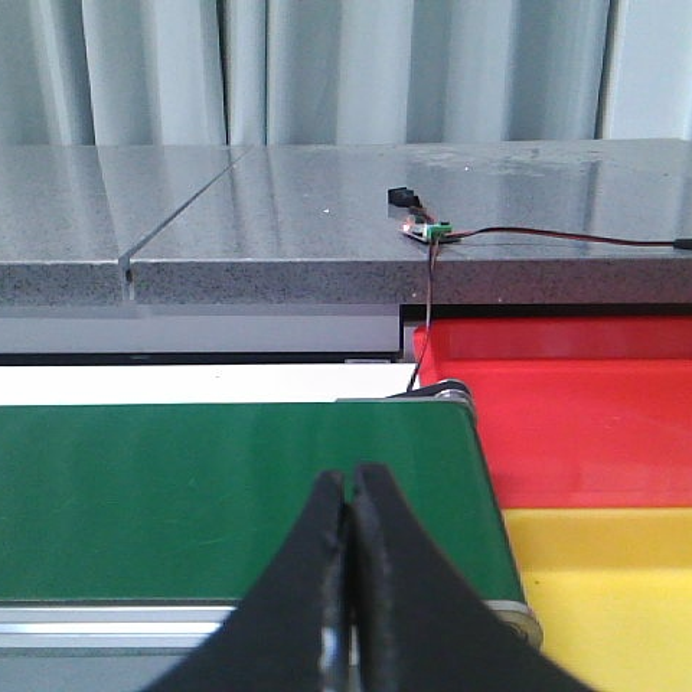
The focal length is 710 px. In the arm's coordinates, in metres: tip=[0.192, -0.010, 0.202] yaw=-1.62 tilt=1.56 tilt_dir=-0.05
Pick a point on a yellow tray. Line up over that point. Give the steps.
Yellow tray: pixel (652, 599)
Going straight down, the gripper lands: below the picture
Gap right in the picture ≈ 0.144 m
Gap up in the picture ≈ 0.184 m
Picture right, in the arm's axes = (cos(yaw), sin(yaw)) = (cos(-1.62), sin(-1.62)) = (-0.049, -0.999)
Picture up, in the arm's axes = (-sin(yaw), cos(yaw)) = (0.999, -0.049)
Move = gap right * picture right + gap up * picture up = 0.144 * (-0.049, -0.999) + 0.184 * (0.999, -0.049) = (0.177, -0.153) m
New position = tip + move = (0.192, -0.010) + (0.177, -0.153) = (0.369, -0.163) m
Distance to move = sqrt(0.177^2 + (-0.153)^2) = 0.234 m
Lined up to begin with (within 0.02 m)? 0.234 >= 0.02, so no
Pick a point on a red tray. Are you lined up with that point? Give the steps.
Red tray: pixel (606, 411)
Going straight down, the gripper lands: below the picture
Gap right in the picture ≈ 0.183 m
Gap up in the picture ≈ 0.368 m
Picture right, in the arm's axes = (cos(yaw), sin(yaw)) = (cos(-1.62), sin(-1.62)) = (-0.049, -0.999)
Picture up, in the arm's axes = (-sin(yaw), cos(yaw)) = (0.999, -0.049)
Move = gap right * picture right + gap up * picture up = 0.183 * (-0.049, -0.999) + 0.368 * (0.999, -0.049) = (0.359, -0.201) m
New position = tip + move = (0.192, -0.010) + (0.359, -0.201) = (0.551, -0.211) m
Distance to move = sqrt(0.359^2 + (-0.201)^2) = 0.411 m
Lined up (within 0.02 m)? 0.411 >= 0.02, so no
